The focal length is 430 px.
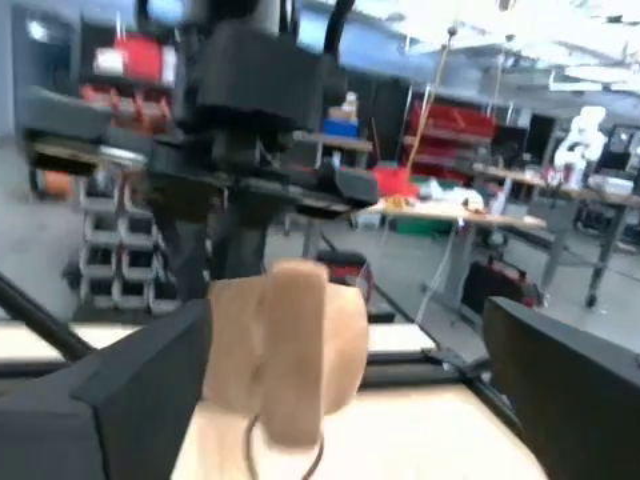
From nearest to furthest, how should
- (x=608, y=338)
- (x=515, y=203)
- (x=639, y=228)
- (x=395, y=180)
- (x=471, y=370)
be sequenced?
(x=471, y=370)
(x=395, y=180)
(x=515, y=203)
(x=608, y=338)
(x=639, y=228)

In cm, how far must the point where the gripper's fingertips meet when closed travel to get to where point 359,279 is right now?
270.4

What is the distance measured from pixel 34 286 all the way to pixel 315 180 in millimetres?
2603

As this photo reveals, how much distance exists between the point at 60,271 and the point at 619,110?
5920 mm

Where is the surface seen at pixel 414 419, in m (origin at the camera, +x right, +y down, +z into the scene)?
(0.125, 0.240, 0.576)

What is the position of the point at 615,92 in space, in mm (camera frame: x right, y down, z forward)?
(3422, -1709, 5076)

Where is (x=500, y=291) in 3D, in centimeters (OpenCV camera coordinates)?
(119.8, 34.2, 289.5)

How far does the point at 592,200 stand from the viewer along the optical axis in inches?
133.71

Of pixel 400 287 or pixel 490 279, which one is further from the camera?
pixel 400 287

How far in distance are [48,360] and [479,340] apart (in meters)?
2.693

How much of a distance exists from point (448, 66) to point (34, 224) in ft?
15.192

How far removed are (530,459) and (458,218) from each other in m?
2.186

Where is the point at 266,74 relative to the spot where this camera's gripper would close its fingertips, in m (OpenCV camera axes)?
(-0.029, -0.089, 0.071)

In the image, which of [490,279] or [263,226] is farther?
[490,279]

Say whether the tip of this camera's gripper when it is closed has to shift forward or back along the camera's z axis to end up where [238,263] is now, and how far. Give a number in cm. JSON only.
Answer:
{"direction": "forward", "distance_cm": 11.3}

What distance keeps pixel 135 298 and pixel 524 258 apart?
11.169 ft

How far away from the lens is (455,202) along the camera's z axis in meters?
2.930

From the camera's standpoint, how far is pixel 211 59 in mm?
185

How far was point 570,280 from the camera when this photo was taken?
4.162m

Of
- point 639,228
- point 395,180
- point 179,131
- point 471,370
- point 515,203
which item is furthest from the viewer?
point 639,228

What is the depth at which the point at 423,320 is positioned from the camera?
292.3 cm

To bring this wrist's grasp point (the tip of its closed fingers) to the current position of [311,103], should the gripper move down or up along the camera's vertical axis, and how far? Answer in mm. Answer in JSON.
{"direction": "up", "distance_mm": 79}

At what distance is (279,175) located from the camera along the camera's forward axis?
0.753 ft

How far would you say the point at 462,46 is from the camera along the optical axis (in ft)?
16.369

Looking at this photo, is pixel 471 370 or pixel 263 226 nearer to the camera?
pixel 263 226

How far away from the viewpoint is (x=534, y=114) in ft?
17.087

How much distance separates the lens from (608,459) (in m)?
0.069
